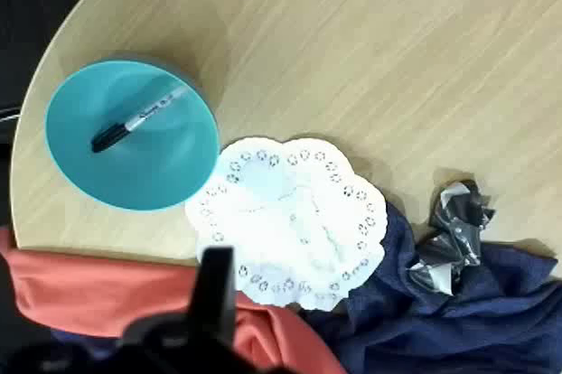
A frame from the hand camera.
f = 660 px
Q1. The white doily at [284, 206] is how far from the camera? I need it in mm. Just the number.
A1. 776

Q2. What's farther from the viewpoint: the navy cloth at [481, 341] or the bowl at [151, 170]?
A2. navy cloth

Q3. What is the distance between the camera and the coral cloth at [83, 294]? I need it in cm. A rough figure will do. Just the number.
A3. 82

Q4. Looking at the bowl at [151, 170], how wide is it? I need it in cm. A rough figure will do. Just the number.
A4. 17

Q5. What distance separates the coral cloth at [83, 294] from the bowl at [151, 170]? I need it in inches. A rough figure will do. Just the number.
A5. 8

